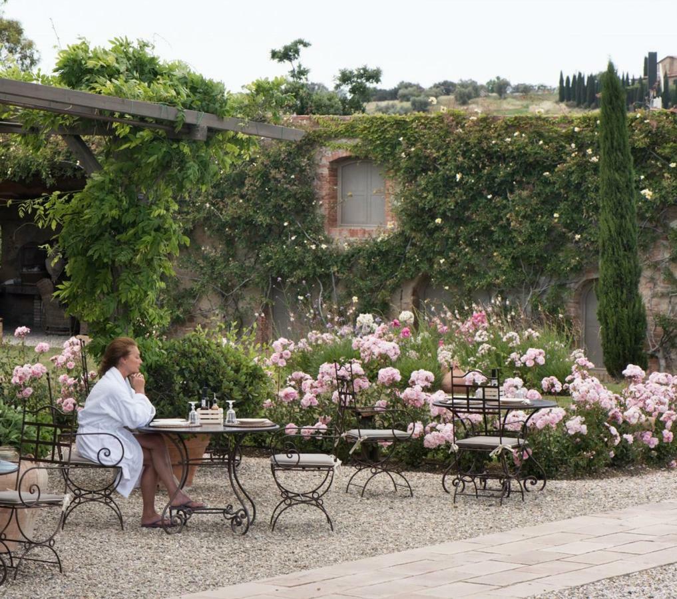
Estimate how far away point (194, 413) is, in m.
11.388
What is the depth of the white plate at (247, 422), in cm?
1180.1
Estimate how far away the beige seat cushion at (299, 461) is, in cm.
1160.5
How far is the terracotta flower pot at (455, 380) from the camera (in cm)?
1917.5
